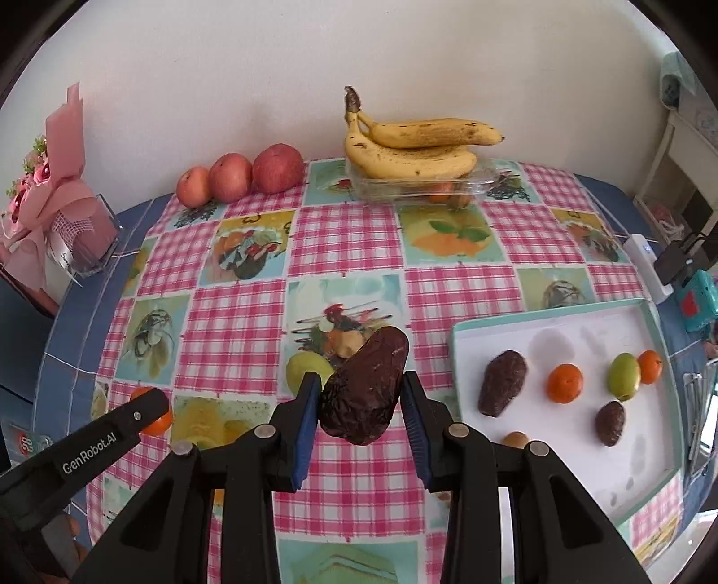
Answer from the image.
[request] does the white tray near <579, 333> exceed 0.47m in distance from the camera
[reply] No
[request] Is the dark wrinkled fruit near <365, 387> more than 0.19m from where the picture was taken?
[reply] No
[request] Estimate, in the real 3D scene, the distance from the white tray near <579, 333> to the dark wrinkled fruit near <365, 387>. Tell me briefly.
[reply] The distance is about 0.267m.
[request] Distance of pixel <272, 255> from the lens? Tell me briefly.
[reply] I'd estimate 0.308m.
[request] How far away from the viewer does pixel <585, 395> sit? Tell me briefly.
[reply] It's about 0.193m away.
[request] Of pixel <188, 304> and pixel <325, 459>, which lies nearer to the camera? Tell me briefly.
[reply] I'd say pixel <325, 459>.
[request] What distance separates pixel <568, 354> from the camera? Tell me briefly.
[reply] It's about 0.217m away.
